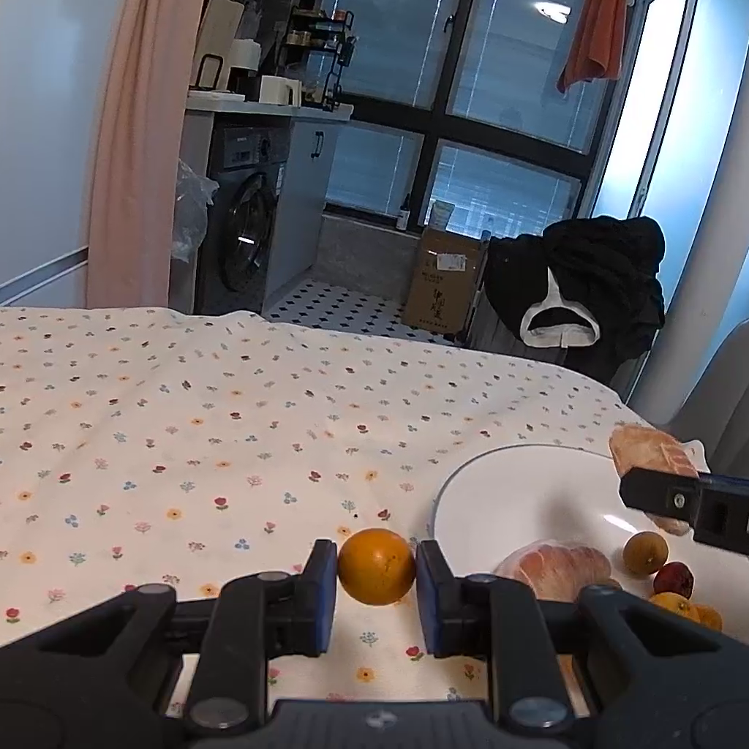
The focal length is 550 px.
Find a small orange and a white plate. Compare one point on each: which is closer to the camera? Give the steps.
Small orange: pixel (378, 570), depth ~ 13.8 cm
White plate: pixel (508, 498), depth ~ 29.7 cm
Depths: 13.8 < 29.7
Closer: small orange
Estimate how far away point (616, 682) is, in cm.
6.8
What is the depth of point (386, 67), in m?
2.325
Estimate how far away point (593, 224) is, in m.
1.155
